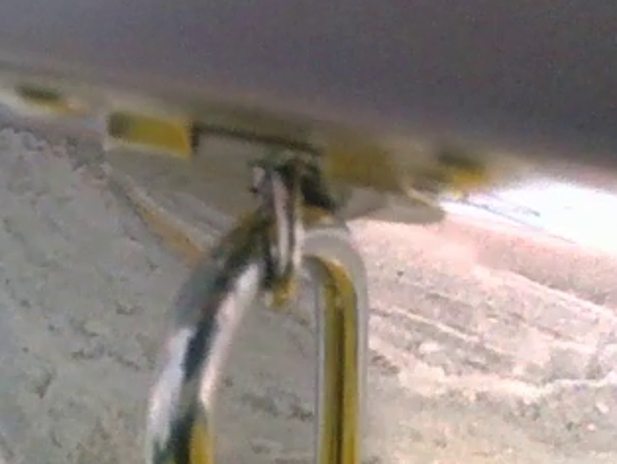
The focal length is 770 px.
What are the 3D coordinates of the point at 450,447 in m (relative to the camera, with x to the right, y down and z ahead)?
(0.017, 0.026, 0.093)

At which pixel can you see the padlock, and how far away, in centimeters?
(336, 455), 9.0 centimeters

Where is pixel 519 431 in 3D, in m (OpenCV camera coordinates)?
(0.025, 0.024, 0.092)

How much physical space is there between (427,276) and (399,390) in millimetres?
14

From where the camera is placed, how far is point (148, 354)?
94 mm

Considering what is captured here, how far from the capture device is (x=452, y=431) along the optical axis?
0.093 m

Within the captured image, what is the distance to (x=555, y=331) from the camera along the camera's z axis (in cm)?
9.2

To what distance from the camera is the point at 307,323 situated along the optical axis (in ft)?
0.306

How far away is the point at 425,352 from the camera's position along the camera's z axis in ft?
0.304

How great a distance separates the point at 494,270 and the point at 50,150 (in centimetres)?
5.6

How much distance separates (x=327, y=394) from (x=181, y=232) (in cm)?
2.6

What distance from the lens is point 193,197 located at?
9.3cm

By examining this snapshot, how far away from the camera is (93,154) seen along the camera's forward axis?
3.72 inches

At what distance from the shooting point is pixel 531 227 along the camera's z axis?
0.093 meters
